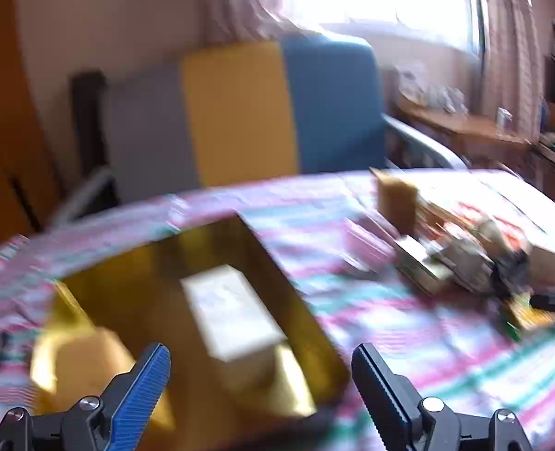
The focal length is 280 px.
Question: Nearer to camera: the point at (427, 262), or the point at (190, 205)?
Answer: The point at (427, 262).

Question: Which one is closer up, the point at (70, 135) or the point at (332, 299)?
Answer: The point at (332, 299).

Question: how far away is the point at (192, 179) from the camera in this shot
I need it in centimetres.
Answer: 105.3 cm.

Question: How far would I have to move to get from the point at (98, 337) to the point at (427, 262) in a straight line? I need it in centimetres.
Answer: 34.6 cm.

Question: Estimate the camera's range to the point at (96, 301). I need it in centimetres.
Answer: 32.4 cm.

